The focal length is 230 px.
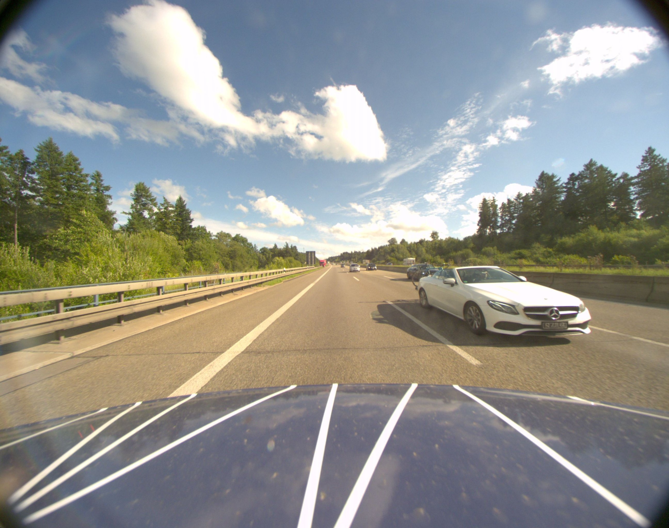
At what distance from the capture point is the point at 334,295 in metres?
12.5

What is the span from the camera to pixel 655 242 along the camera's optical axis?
45123 millimetres

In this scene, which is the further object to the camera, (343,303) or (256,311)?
(343,303)

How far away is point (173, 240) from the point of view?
53.5 meters

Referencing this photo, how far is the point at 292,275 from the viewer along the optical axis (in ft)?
102

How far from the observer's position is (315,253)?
74.0 metres

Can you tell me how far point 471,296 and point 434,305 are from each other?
1151 millimetres

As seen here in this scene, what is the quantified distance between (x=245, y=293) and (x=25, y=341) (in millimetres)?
9853

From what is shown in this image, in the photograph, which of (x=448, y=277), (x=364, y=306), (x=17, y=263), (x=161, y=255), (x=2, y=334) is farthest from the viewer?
(x=161, y=255)

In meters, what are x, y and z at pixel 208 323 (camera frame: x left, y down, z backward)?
(3.81, 1.71, -7.04)

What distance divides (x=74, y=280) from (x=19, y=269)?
2212mm

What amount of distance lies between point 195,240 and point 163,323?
7738 cm

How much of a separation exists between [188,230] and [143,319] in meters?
77.6

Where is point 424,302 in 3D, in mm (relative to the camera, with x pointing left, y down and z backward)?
(-2772, 1126, -7374)

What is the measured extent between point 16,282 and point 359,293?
19477 millimetres

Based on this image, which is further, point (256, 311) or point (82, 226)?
point (82, 226)

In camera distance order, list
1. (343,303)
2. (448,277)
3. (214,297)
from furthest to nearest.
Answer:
(214,297) > (343,303) > (448,277)

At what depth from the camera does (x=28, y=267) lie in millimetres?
14107

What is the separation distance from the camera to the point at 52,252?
43.3 metres

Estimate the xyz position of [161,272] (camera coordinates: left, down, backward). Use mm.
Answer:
(18960, 606, -25572)

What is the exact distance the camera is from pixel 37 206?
4993cm

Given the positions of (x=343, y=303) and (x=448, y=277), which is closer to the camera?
(x=448, y=277)

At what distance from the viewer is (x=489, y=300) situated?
5.59 metres
